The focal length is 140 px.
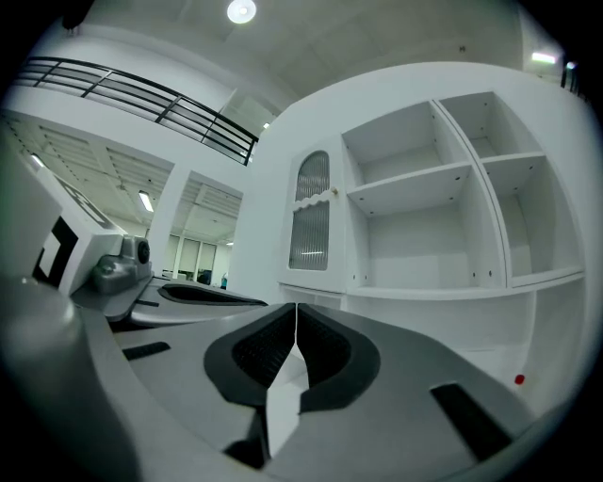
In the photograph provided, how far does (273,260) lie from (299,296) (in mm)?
483

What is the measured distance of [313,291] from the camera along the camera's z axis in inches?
17.94

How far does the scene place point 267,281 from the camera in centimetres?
103.5

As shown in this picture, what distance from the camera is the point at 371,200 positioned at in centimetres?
47.1

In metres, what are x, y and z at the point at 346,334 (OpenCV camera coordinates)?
(0.024, 0.049, 0.061)

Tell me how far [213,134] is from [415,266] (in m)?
2.84

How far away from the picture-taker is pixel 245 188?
75.11 inches

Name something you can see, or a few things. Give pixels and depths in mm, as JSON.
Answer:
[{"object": "door", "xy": [310, 221], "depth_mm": 531}]

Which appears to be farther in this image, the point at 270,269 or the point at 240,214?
the point at 240,214

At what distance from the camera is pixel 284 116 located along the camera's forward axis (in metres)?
1.79

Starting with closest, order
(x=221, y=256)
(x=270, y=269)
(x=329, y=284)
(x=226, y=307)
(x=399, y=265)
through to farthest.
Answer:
(x=226, y=307) → (x=329, y=284) → (x=399, y=265) → (x=270, y=269) → (x=221, y=256)

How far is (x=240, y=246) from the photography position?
152.0 centimetres

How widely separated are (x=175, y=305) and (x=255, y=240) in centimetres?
127.1

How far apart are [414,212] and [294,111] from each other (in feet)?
6.61

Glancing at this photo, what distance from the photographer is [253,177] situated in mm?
1777

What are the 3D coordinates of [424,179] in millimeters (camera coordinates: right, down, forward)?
(359, -163, 311)

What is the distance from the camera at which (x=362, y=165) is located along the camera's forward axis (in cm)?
68.6

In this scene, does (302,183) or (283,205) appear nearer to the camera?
(302,183)
